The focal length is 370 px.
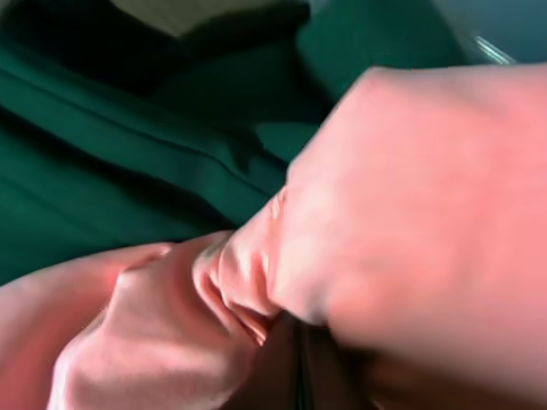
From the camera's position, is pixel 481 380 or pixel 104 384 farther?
pixel 104 384

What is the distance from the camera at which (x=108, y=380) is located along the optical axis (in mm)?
111

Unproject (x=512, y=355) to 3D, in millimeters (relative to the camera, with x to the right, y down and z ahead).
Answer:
(61, 39, 90)

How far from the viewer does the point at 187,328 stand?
0.359ft

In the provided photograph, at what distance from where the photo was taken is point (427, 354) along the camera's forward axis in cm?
9.1

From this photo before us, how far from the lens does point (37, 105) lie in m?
0.137

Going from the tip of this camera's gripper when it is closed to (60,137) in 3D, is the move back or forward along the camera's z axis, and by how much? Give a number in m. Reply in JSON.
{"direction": "forward", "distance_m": 0.045}

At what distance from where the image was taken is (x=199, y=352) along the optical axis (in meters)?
0.106

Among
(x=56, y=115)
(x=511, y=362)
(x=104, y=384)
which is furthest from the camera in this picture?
(x=56, y=115)

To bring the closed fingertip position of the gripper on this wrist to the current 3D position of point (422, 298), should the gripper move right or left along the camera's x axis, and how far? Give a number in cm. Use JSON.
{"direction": "right", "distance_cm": 3.2}

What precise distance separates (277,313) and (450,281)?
0.153ft

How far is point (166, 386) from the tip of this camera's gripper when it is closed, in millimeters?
42

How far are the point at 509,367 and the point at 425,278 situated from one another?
0.031 metres

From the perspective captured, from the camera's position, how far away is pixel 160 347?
10.9 centimetres

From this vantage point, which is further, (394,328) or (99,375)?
(99,375)

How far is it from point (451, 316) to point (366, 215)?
1.33 inches

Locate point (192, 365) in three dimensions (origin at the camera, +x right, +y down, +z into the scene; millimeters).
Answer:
(-23, 45, 105)

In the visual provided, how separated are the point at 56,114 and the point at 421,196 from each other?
0.421 feet

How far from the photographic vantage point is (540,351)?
9.0cm

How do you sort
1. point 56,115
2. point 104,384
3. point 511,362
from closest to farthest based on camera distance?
point 511,362 → point 104,384 → point 56,115

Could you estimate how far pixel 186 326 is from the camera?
0.359 feet

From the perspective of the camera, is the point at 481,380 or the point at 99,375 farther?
the point at 99,375

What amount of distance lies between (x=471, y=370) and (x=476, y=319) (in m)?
0.013

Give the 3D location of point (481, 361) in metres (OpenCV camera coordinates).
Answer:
(0.053, 0.040, 0.091)

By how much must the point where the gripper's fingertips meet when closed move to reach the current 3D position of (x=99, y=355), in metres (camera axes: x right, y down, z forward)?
(-0.058, 0.011, 0.019)

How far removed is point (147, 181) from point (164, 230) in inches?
0.77

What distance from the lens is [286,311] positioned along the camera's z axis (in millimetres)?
91
